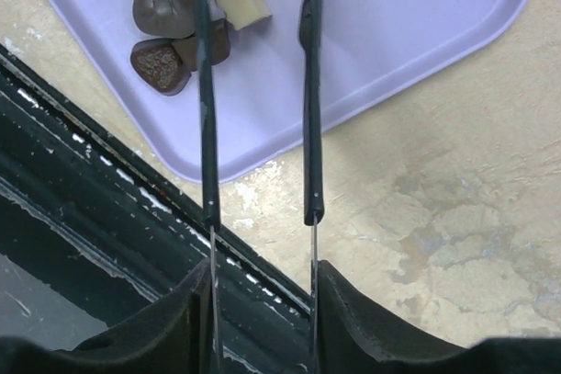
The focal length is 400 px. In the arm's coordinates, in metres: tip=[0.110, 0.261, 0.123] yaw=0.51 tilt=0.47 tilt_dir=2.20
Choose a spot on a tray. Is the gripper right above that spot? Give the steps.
Tray: at (393, 40)
Spot straight below the gripper: (279, 175)
Offset right in the picture: about 0.062 m
Offset up in the picture: about 0.078 m
Picture right, in the arm's axes = (cos(yaw), sin(yaw)) = (cos(0.51), sin(0.51)) = (0.873, 0.488)
Picture up, in the arm's axes = (-sin(yaw), cos(yaw)) = (-0.488, 0.873)
Move = offset right * picture right + offset up * picture up = 0.062 * (0.873, 0.488) + 0.078 * (-0.488, 0.873) = (0.016, 0.098) m
Target = tip + move = (0.110, 0.261) + (0.016, 0.098) = (0.126, 0.359) m
Length of the move = sqrt(0.016^2 + 0.098^2) = 0.099 m
Lined up (within 0.02 m)? 0.099 >= 0.02, so no
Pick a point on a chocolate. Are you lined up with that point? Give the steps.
Chocolate: at (158, 64)
Spot straight below the gripper: (279, 175)
Offset right in the picture: about -0.063 m
Offset up in the picture: about 0.067 m
Picture right, in the arm's axes = (cos(yaw), sin(yaw)) = (cos(0.51), sin(0.51)) = (0.873, 0.488)
Picture up, in the arm's axes = (-sin(yaw), cos(yaw)) = (-0.488, 0.873)
Move = offset right * picture right + offset up * picture up = -0.063 * (0.873, 0.488) + 0.067 * (-0.488, 0.873) = (-0.088, 0.028) m
Target = tip + move = (0.110, 0.261) + (-0.088, 0.028) = (0.022, 0.289) m
Length of the move = sqrt((-0.088)^2 + 0.028^2) = 0.092 m
Lined up (within 0.02 m)? 0.092 >= 0.02, so no
